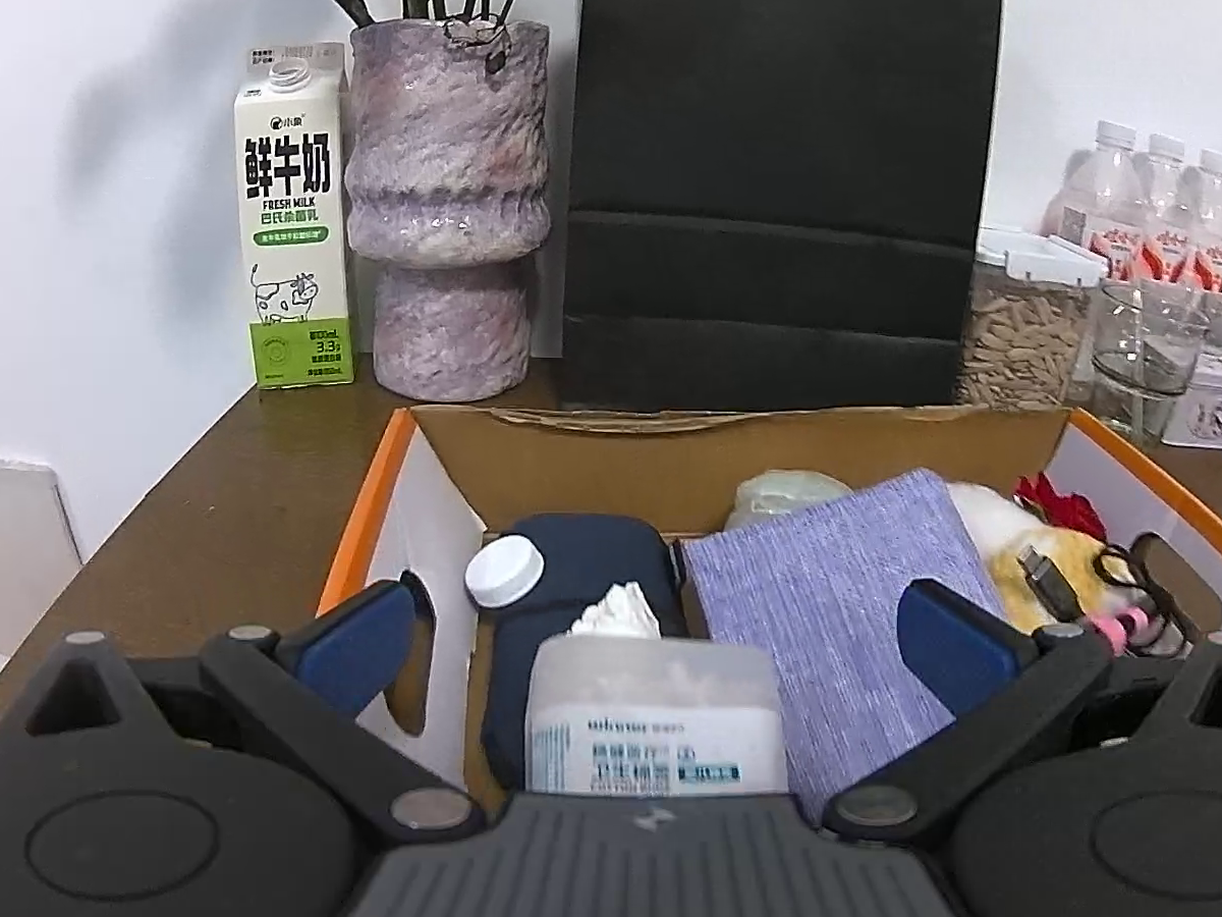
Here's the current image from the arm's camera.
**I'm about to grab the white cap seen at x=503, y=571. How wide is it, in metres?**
~0.030 metres

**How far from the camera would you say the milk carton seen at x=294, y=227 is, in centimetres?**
~45.1 centimetres

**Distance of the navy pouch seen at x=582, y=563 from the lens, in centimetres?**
~28.8 centimetres

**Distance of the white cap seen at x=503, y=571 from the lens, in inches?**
~10.7 inches

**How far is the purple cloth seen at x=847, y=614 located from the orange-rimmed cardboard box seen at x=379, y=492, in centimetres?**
~16.4 centimetres

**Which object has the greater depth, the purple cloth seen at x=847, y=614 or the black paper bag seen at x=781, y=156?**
The black paper bag

